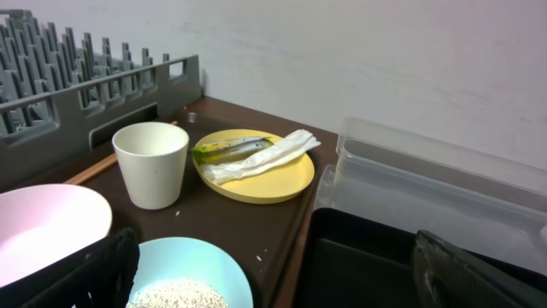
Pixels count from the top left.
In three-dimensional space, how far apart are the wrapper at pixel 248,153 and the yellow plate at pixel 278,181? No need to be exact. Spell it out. seven centimetres
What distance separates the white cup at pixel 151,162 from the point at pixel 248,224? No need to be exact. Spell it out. thirteen centimetres
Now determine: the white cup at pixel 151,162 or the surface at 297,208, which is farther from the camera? the surface at 297,208
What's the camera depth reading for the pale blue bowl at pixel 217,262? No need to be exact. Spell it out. twenty-five centimetres
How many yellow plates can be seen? One yellow plate
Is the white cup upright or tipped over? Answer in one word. Upright
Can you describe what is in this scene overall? A dark brown surface holds a white cup, a pink dish, a light blue dish with small pale grains, and a yellow plate with a white napkin and a green and yellow item on it. A grey rack with rows of prongs stands on the left, and there are a black bin and a clear plastic bin on the right. A plain pale wall is behind everything.
